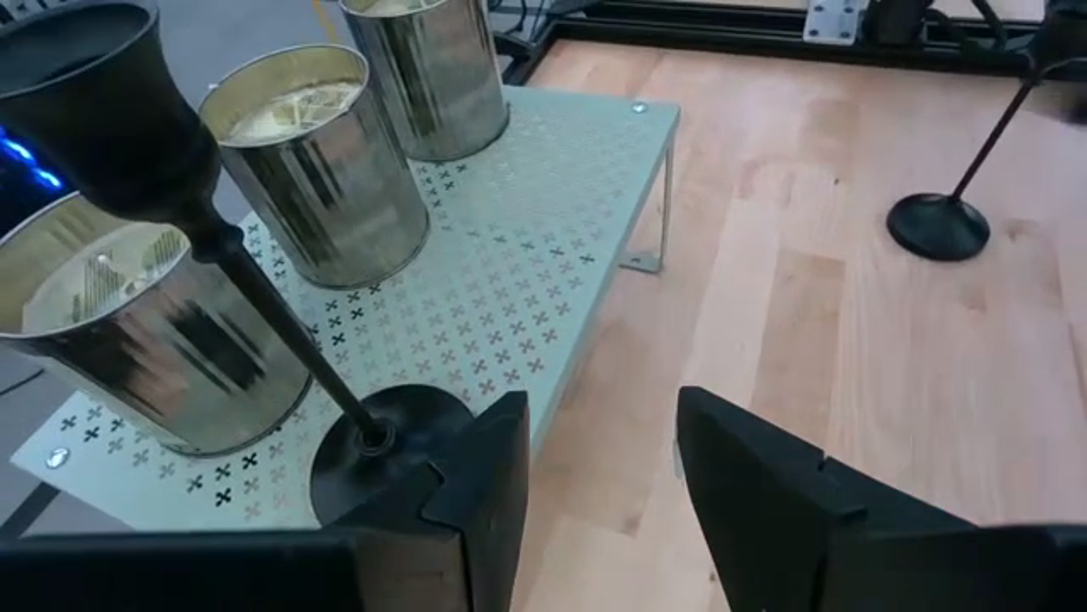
Width of the metal tin @ x=326, y=184 please. Answer in centimetres. -> 6.7 centimeters
